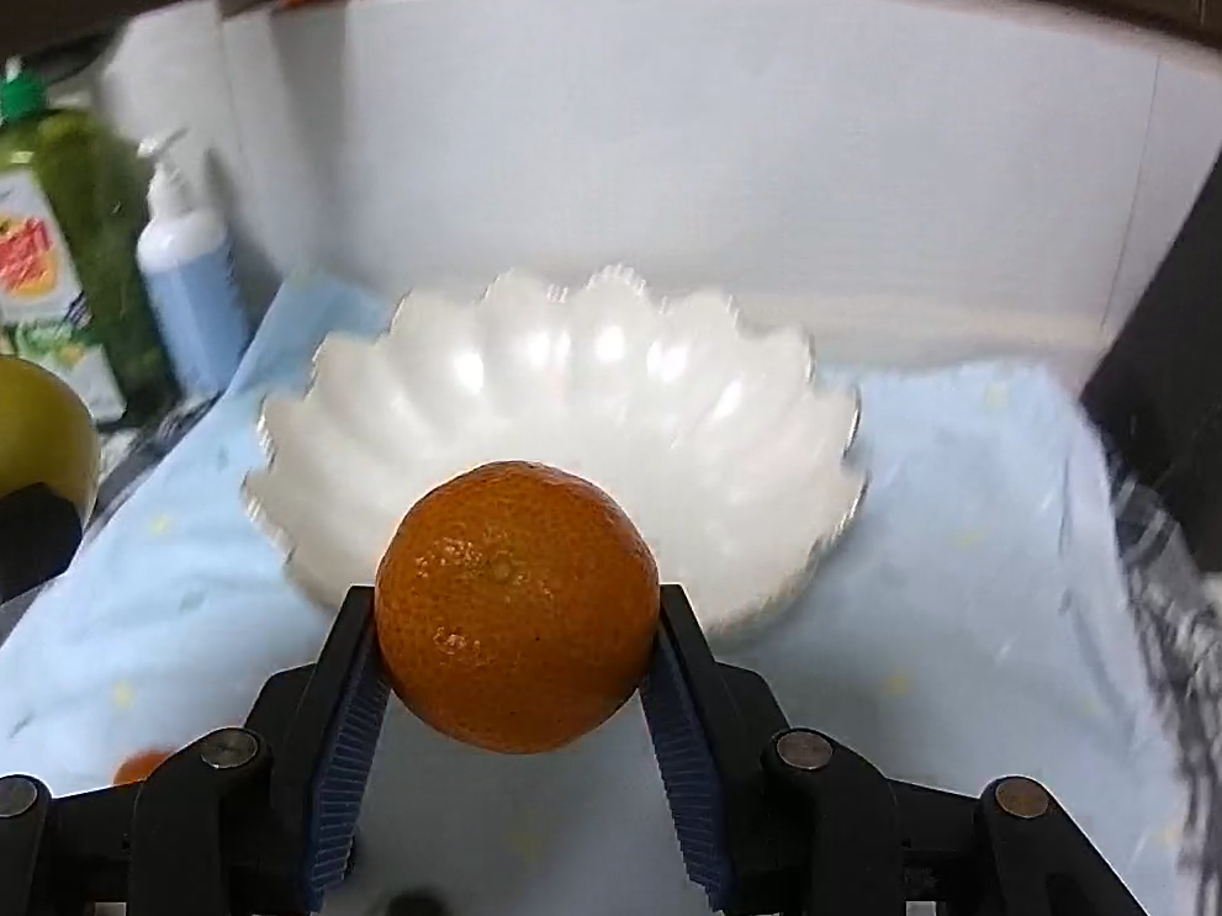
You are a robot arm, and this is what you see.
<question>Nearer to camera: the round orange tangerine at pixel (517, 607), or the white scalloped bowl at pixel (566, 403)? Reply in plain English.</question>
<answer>In this photo, of the round orange tangerine at pixel (517, 607) and the white scalloped bowl at pixel (566, 403), the one closer to the camera is the round orange tangerine.</answer>
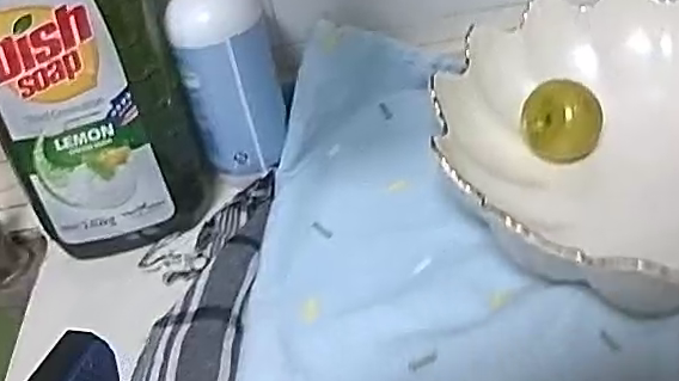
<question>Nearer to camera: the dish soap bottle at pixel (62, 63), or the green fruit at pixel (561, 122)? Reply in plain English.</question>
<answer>In this photo, of the dish soap bottle at pixel (62, 63) and the green fruit at pixel (561, 122), the one closer to the camera is the dish soap bottle.</answer>
